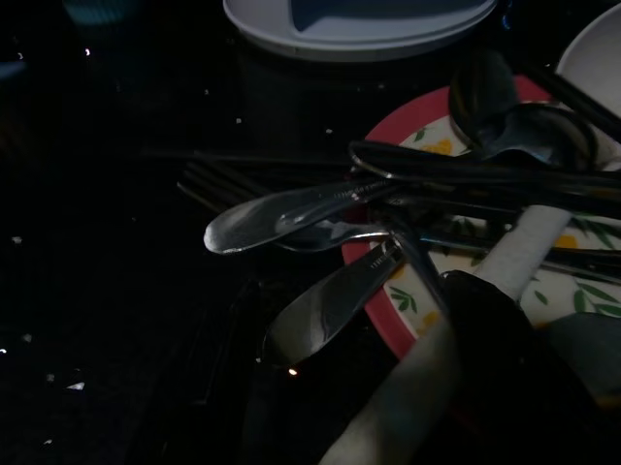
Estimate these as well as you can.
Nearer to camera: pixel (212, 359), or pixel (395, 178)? pixel (212, 359)
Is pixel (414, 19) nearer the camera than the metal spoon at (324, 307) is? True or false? false
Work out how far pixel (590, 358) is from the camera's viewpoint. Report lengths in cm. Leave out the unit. 11.9
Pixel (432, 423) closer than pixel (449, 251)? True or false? true
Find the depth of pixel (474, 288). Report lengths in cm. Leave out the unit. 10.0
